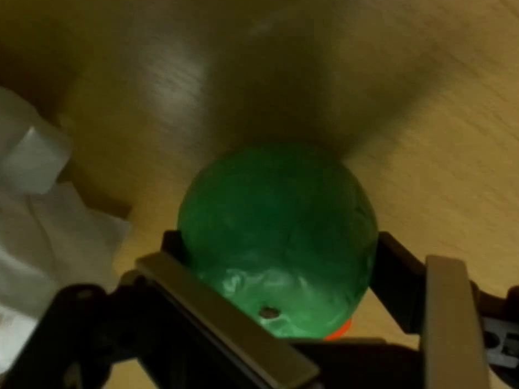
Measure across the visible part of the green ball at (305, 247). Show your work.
Physical size ≈ 7.0 cm
Opposite edges: (202, 170), (365, 293)
Apparent size = √((365 - 202)² + (293 - 170)²) = 204 px
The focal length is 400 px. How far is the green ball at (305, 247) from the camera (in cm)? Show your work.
Depth = focal length · physical size / apparent size = 400 · 7.0 / 204 = 13.7 cm
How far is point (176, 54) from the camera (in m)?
0.174
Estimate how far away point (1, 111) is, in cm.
14.2
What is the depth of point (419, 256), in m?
0.243
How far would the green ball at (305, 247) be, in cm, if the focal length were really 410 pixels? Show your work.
Depth = focal length · physical size / apparent size = 410 · 7.0 / 204 = 14.1 cm
